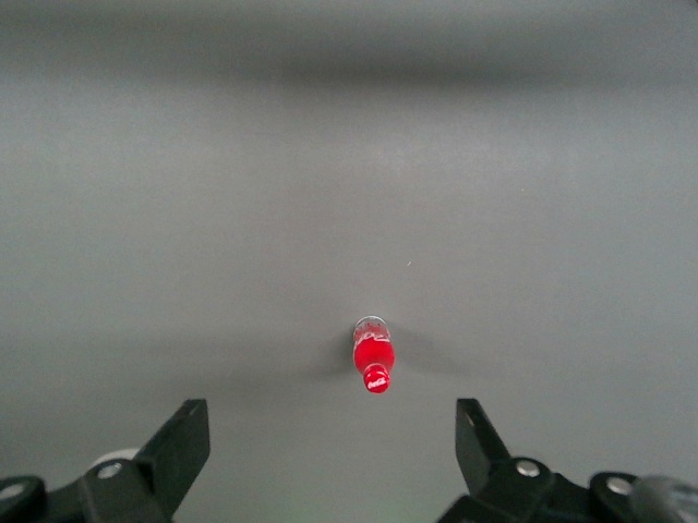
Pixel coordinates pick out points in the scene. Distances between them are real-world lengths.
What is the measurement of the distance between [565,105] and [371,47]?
0.277 m

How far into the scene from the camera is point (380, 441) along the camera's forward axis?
667mm

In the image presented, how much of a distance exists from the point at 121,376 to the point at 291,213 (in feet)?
1.169

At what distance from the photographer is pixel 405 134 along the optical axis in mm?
603

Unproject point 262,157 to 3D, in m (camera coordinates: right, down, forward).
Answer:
(-0.131, -0.142, 0.606)

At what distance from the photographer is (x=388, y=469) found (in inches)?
26.70

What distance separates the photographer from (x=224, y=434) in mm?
672

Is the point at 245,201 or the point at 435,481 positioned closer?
the point at 245,201

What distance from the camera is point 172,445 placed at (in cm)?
11.8

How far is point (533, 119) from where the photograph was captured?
0.600 m

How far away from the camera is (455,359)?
648 mm

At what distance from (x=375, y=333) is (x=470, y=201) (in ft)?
0.758

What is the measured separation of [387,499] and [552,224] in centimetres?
49.5

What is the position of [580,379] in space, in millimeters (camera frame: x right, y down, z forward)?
(340, 184, 657)

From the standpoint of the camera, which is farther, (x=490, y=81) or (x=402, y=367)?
(x=402, y=367)

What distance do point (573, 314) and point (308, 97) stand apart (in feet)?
1.615

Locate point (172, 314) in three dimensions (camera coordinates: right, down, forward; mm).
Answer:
(-267, 82, 635)

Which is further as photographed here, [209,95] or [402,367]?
[402,367]

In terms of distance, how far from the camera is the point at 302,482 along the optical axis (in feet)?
2.234

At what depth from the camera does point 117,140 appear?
0.601m

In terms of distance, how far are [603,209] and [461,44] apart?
0.998 ft
